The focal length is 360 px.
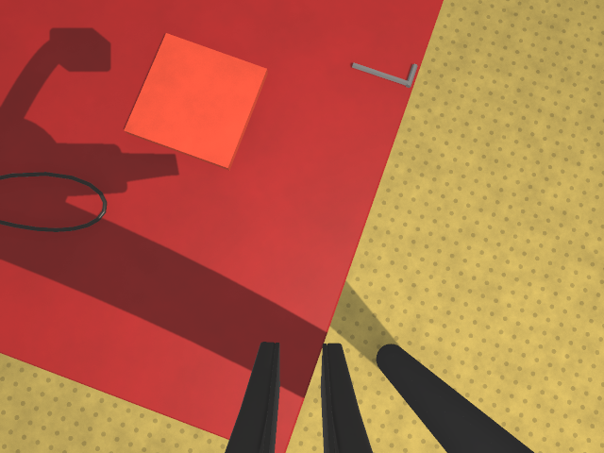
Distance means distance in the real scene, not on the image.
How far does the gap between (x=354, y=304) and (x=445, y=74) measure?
0.79m

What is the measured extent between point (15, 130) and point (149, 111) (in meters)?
0.13

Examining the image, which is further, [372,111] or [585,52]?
[585,52]

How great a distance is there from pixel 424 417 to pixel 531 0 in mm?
1339

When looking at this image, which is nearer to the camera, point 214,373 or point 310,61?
point 214,373

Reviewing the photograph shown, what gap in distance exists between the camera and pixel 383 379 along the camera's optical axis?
1.07 m

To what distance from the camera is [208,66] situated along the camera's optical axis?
0.34 m

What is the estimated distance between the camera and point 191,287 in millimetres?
328

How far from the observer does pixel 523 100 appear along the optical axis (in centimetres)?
116.8

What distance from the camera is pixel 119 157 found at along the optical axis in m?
0.34

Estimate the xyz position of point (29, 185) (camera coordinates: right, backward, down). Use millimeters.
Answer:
(-251, -335, -38)

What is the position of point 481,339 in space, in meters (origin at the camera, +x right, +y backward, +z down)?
(0.538, -1.086, 0.338)

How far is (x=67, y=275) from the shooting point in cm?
32.7

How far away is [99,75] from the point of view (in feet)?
1.14

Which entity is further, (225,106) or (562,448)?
(562,448)

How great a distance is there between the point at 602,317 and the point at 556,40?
35.30 inches

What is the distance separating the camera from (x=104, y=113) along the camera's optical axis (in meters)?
0.34

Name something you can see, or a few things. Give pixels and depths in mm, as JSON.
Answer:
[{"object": "tile", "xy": [196, 101], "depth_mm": 337}, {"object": "hex key", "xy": [389, 76], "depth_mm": 347}]
